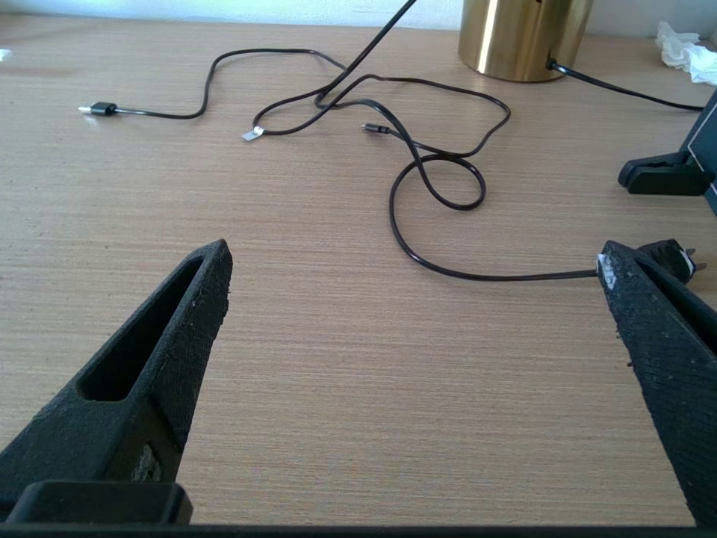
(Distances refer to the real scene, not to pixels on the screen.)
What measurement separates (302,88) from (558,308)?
311 mm

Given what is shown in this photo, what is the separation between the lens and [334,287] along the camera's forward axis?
1.003 ft

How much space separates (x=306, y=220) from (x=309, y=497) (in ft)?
0.604

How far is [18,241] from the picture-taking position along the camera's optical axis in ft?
1.099

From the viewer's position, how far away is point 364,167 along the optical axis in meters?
0.382

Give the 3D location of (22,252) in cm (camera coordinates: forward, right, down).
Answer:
(32.9, -22.3, -1.1)

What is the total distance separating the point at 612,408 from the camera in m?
0.253

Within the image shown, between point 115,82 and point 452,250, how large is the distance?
367mm

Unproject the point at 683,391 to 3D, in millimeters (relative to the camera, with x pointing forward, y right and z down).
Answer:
(85, 59, 22)

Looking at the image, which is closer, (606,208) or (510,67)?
(606,208)

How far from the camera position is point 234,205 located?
1.168 feet

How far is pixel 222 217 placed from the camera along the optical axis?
1.141ft

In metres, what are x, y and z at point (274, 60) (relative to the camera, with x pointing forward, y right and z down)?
(0.494, -0.086, -0.211)

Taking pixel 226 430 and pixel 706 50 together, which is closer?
pixel 226 430

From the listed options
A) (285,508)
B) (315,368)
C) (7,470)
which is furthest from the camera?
(315,368)

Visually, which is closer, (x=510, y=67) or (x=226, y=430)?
(x=226, y=430)

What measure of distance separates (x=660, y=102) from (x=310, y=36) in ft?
1.177

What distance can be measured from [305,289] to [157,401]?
0.742 feet

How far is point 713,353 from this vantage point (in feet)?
0.262

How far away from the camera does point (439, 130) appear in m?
0.415

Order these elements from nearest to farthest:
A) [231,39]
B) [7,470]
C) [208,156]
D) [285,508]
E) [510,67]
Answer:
[7,470] < [285,508] < [208,156] < [510,67] < [231,39]

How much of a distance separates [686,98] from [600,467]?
0.388m

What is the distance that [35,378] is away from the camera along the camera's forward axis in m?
0.268
